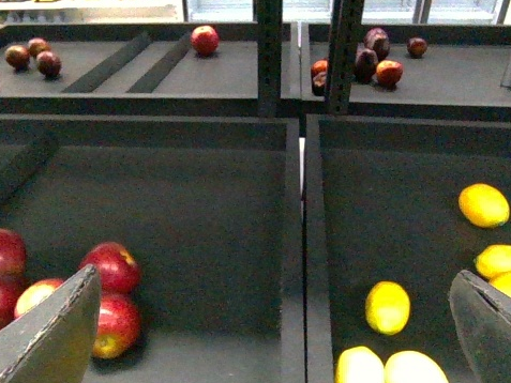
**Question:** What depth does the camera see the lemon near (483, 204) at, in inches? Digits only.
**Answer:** 27.6

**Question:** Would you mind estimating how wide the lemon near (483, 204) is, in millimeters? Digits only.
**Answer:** 82

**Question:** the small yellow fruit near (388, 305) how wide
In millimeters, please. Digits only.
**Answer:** 55

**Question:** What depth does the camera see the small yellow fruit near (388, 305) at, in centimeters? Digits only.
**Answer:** 54.0

